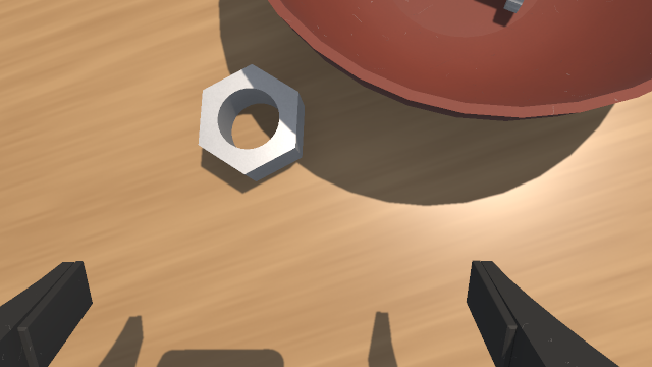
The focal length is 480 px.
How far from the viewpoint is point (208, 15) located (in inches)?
8.57

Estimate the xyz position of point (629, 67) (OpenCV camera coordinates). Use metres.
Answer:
(0.098, -0.038, 0.156)

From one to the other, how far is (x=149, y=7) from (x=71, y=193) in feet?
0.30

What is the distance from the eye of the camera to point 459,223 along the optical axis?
19.7 cm

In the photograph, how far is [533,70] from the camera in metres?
0.18

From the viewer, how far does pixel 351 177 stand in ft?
0.67

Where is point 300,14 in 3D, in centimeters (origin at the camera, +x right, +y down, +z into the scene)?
(-0.9, -5.8, 16.4)

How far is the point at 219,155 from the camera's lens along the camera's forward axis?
18.7cm

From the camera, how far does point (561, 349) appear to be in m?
0.09

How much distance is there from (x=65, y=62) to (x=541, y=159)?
0.701ft

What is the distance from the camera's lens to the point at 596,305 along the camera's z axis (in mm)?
188

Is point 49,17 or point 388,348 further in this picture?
point 49,17

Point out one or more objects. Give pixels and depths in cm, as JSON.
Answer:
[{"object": "nut", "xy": [237, 99], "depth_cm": 19.8}]

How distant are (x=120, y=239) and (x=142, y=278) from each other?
20 millimetres

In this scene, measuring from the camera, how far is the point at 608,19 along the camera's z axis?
0.18 meters

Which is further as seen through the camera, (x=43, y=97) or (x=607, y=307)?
(x=43, y=97)

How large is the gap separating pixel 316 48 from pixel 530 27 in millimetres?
110
